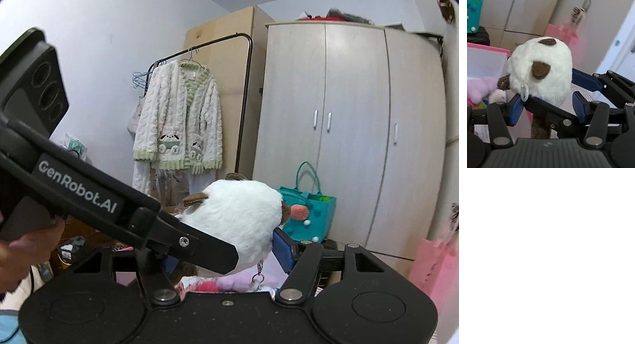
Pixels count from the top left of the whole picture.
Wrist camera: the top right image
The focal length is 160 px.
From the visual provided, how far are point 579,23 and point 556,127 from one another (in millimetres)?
892

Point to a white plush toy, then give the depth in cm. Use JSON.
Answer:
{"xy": [542, 70], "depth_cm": 12.8}

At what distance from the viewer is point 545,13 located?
1.16 meters

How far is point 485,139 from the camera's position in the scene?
0.29 metres

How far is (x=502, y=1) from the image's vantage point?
92.7 cm

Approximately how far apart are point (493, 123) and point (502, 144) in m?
0.02

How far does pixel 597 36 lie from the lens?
811 mm

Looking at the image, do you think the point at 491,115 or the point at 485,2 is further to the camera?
the point at 485,2

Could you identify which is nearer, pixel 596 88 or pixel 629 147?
pixel 629 147

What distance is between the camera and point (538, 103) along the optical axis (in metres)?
0.13

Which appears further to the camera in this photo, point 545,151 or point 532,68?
point 532,68

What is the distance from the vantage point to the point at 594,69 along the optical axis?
32.40 inches

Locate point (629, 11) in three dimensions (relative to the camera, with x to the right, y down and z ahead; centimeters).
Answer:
(37.7, -32.8, 62.4)

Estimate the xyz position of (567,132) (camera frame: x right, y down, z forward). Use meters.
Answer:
(0.013, 0.036, 0.113)

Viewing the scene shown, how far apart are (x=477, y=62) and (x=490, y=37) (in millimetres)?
801

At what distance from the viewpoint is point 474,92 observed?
0.28 m

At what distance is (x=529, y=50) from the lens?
5.36 inches

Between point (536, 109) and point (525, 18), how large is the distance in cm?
111.0

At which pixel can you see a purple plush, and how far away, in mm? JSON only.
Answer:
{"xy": [477, 88], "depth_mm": 285}
